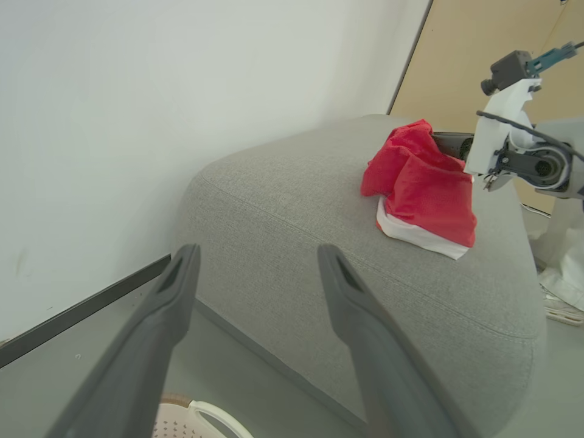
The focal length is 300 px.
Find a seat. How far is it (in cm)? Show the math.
Position in the image: (302, 231)
Edge pixels: (207, 166), (534, 364)
Span in the image = sqrt((534 - 207)**2 + (364 - 166)**2) = 382 px
Actual span ~ 47.5 cm
Distance = focal length * actual span / span in the image = 300 * 47.5 / 382 = 37.3 cm
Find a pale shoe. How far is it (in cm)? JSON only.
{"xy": [563, 310], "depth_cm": 78.2}
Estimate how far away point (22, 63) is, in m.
0.322
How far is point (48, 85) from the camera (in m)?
0.352
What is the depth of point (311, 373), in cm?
40.9
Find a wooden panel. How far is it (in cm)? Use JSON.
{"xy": [471, 55], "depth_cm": 118.5}
